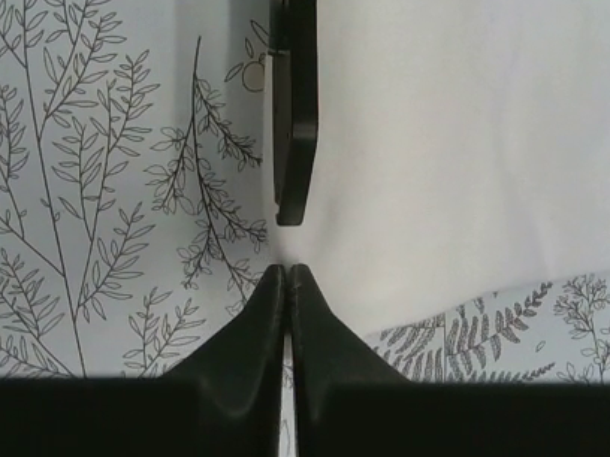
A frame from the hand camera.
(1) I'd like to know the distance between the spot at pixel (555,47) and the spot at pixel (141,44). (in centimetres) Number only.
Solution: 13.0
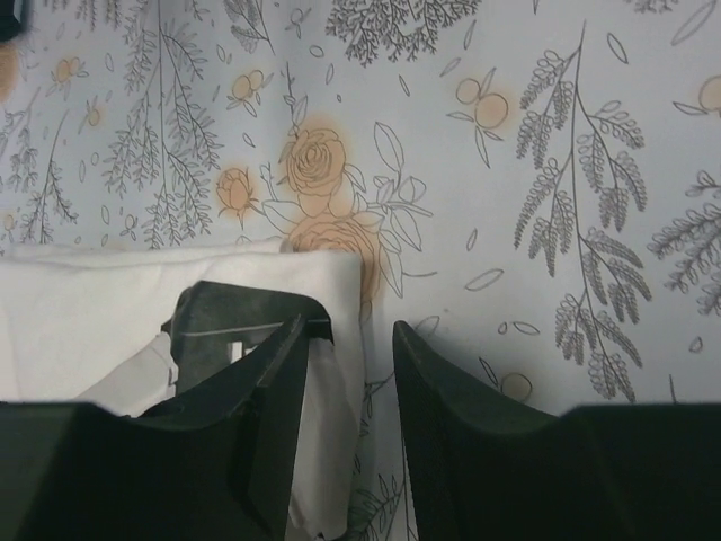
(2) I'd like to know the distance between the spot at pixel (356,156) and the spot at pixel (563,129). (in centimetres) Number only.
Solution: 7.0
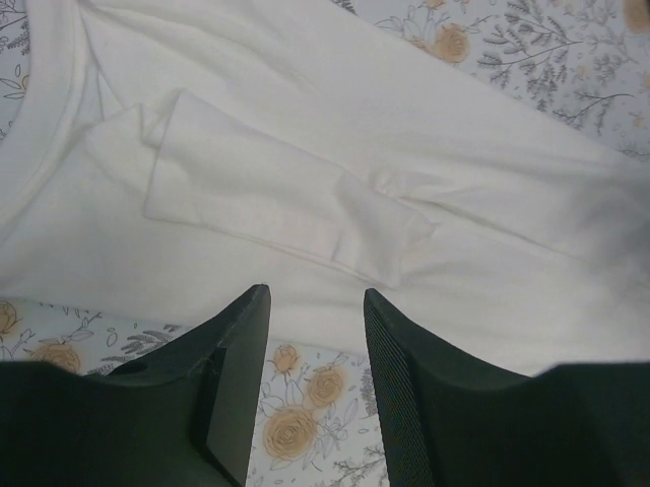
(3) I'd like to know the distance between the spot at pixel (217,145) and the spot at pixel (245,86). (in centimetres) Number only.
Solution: 4.1
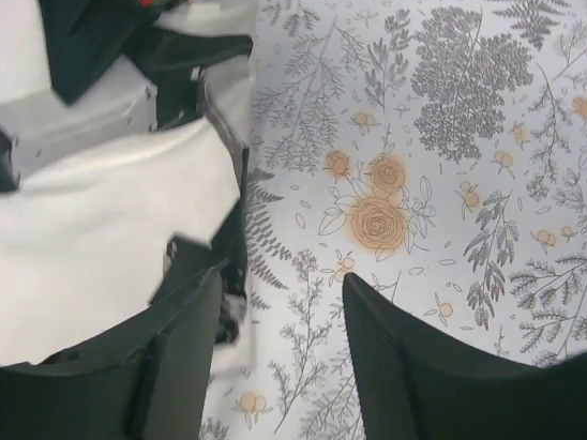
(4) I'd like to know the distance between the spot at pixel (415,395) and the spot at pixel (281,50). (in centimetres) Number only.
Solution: 33.7
